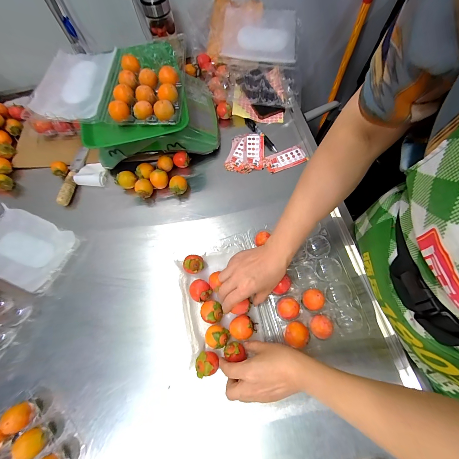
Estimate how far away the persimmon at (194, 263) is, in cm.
46.3
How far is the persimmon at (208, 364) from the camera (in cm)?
40.0
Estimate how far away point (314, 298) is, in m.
0.401
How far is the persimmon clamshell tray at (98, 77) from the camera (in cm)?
49.7
